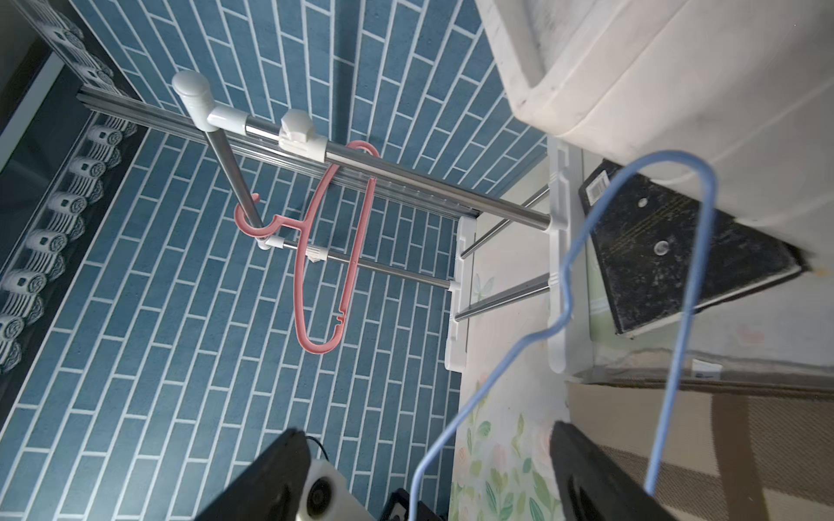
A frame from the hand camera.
**From fingertips to the black notebook, what's the distance?**
35.2 centimetres

